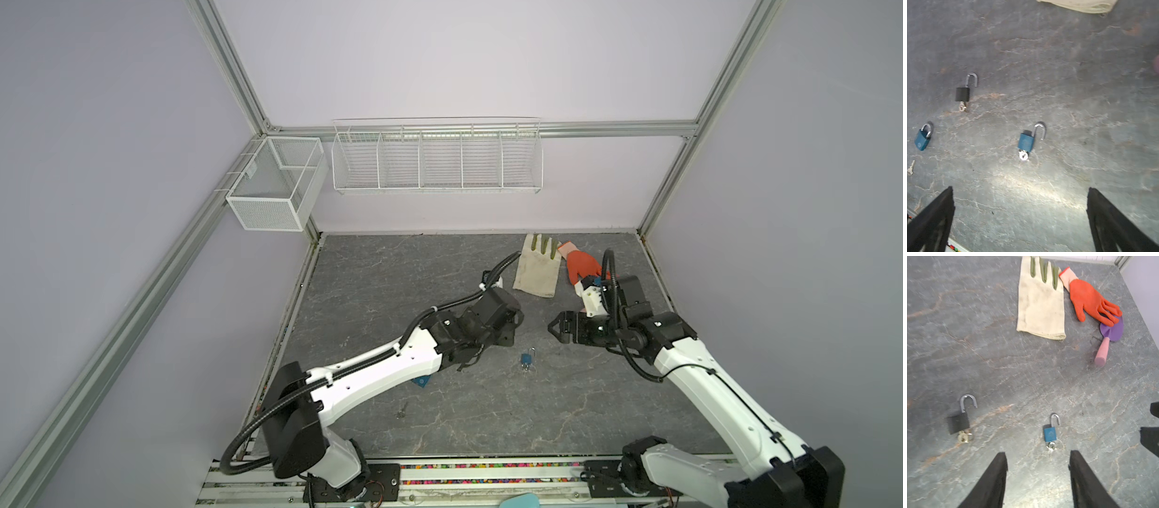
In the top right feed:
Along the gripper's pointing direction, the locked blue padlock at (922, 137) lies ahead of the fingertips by 10 inches.
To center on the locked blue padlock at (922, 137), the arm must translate left.
